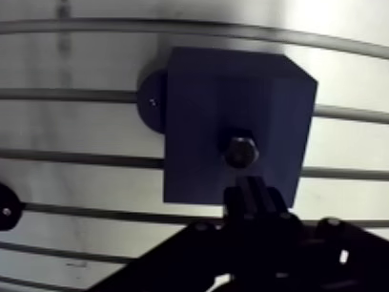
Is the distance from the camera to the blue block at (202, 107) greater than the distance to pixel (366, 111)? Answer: nope
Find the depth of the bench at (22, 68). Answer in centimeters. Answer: 23.6 centimeters
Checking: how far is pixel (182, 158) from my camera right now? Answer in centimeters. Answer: 18.8 centimeters
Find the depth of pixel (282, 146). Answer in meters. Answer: 0.186 meters
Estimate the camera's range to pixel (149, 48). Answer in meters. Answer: 0.233 meters
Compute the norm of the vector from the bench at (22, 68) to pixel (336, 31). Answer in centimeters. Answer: 21.9 centimeters
